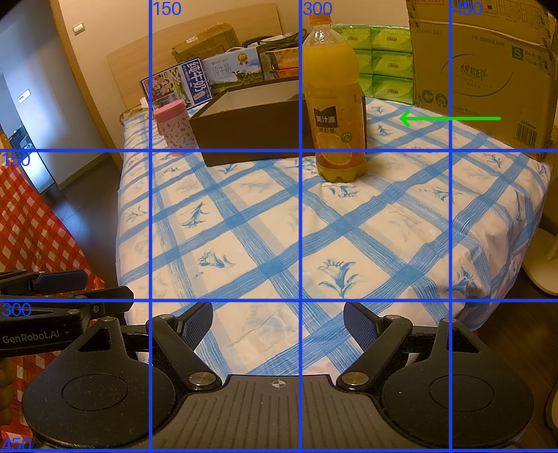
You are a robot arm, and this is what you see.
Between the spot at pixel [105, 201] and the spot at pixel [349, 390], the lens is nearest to the spot at pixel [349, 390].
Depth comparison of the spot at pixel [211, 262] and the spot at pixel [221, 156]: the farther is the spot at pixel [221, 156].
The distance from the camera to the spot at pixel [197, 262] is 35.0cm.
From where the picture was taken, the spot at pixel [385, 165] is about 42.9cm away.
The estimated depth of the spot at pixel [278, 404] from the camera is 5.2cm.
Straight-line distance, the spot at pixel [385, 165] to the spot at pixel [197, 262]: 35.4cm.
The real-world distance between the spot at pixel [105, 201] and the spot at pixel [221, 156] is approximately 184.2cm.
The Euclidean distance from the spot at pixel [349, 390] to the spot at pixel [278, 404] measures 1.9cm.
